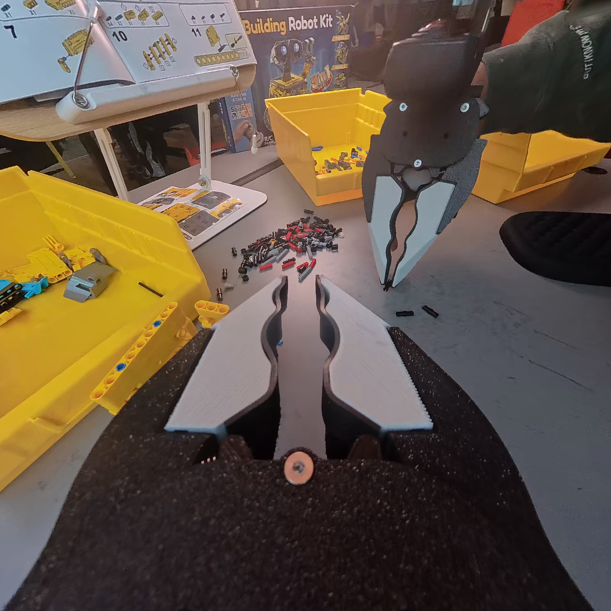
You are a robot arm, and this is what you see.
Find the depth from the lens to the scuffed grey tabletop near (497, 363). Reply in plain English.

Looks like 21.5 centimeters.

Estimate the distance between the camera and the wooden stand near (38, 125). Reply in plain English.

21.6 centimeters from the camera.

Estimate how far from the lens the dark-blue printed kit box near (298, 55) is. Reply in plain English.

It's roughly 54.9 centimeters from the lens.

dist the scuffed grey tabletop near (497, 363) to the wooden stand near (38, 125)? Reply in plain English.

The distance is about 43.4 centimeters.

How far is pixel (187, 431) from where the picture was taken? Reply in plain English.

It's 6.3 centimeters away.

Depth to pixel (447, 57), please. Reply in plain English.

It's 12.5 centimeters away.

